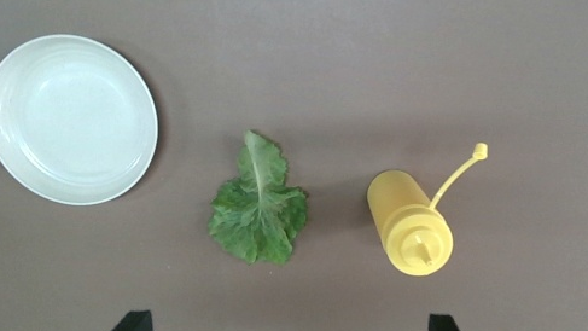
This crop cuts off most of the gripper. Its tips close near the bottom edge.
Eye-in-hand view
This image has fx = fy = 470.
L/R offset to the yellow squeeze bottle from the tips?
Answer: 93 mm right
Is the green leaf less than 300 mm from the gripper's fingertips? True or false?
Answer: False
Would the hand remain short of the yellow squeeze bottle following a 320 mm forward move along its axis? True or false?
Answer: False
